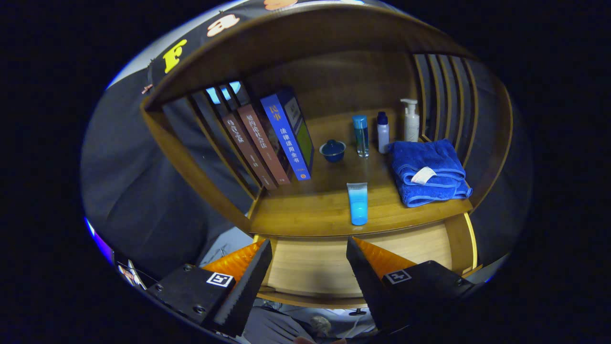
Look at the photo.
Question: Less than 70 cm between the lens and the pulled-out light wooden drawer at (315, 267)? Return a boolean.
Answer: True

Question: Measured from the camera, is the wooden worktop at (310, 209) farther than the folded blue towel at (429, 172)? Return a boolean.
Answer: True

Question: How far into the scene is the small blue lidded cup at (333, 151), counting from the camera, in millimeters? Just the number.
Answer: 463

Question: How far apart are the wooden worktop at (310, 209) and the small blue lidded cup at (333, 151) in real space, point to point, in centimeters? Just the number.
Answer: 21.4

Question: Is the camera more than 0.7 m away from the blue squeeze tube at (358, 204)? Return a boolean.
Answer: False

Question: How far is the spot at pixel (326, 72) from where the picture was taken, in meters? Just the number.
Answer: 0.381

